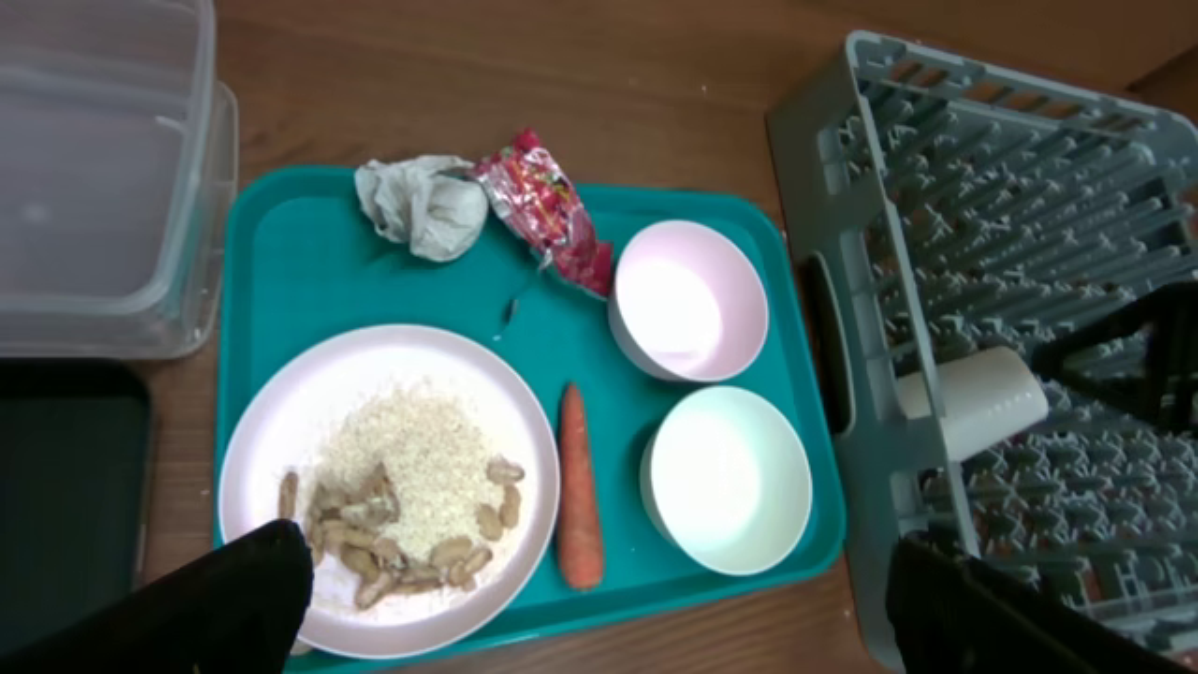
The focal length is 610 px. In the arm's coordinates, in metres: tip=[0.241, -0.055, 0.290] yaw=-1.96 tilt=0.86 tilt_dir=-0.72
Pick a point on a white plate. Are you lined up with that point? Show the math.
White plate: pixel (377, 358)
Spot straight below the gripper: (418, 553)
Offset right in the image ≈ -0.036 m
Offset up in the image ≈ 0.113 m
Image right, in the arm's axes = (cos(yaw), sin(yaw)) = (cos(-1.96), sin(-1.96)) = (-0.379, -0.925)
Image up, in the arm's axes = (-sin(yaw), cos(yaw)) = (0.925, -0.379)
Move = offset right · image right + offset up · image up = -0.036 · (-0.379, -0.925) + 0.113 · (0.925, -0.379) = (0.118, -0.010) m
Goal = tip + move = (0.241, -0.055) + (0.118, -0.010) = (0.359, -0.065) m
Distance to move = √(0.118² + (-0.010)²) = 0.118 m
Lined up (within 0.02 m)? 0.118 ≥ 0.02, so no
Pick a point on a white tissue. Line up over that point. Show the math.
White tissue: pixel (425, 206)
Spot straight below the gripper: (418, 553)
Offset right in the image ≈ -0.020 m
Offset up in the image ≈ 0.200 m
Image right, in the arm's axes = (cos(yaw), sin(yaw)) = (cos(-1.96), sin(-1.96)) = (-0.379, -0.925)
Image up, in the arm's axes = (-sin(yaw), cos(yaw)) = (0.925, -0.379)
Move = offset right · image right + offset up · image up = -0.020 · (-0.379, -0.925) + 0.200 · (0.925, -0.379) = (0.193, -0.057) m
Goal = tip + move = (0.241, -0.055) + (0.193, -0.057) = (0.434, -0.112) m
Distance to move = √(0.193² + (-0.057)²) = 0.201 m
Lined up to begin with (within 0.02 m)? 0.201 ≥ 0.02, so no
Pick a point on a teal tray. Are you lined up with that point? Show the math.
Teal tray: pixel (322, 281)
Spot straight below the gripper: (418, 553)
Offset right in the image ≈ -0.076 m
Offset up in the image ≈ 0.164 m
Image right, in the arm's axes = (cos(yaw), sin(yaw)) = (cos(-1.96), sin(-1.96)) = (-0.379, -0.925)
Image up, in the arm's axes = (-sin(yaw), cos(yaw)) = (0.925, -0.379)
Move = offset right · image right + offset up · image up = -0.076 · (-0.379, -0.925) + 0.164 · (0.925, -0.379) = (0.181, 0.008) m
Goal = tip + move = (0.241, -0.055) + (0.181, 0.008) = (0.422, -0.047) m
Distance to move = √(0.181² + 0.008²) = 0.181 m
Lined up (within 0.02 m)? 0.181 ≥ 0.02, so no
